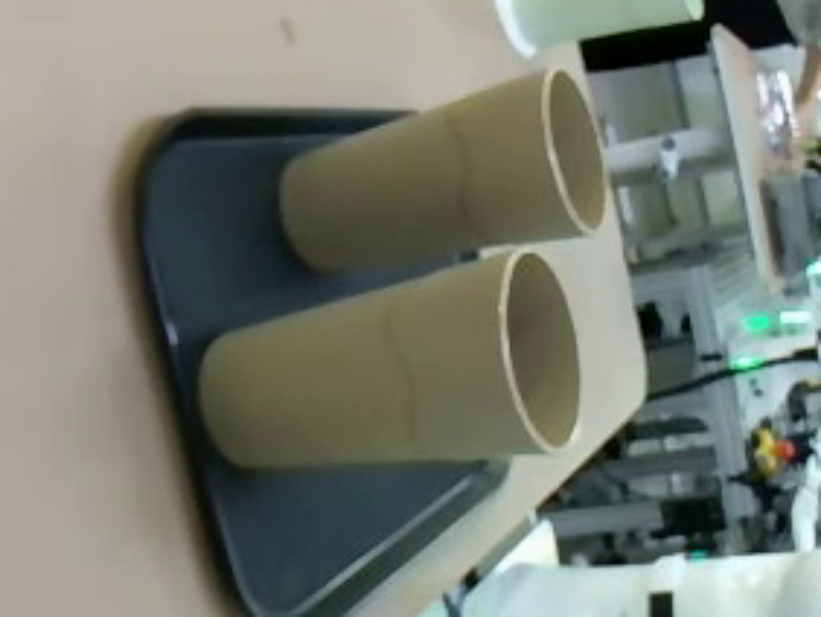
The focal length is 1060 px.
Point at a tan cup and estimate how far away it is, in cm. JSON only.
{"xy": [499, 167], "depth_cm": 48.2}
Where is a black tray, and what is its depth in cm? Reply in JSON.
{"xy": [310, 539], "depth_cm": 53.6}
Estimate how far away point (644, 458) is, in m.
2.72
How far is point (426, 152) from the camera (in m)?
0.50
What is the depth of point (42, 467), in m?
0.38
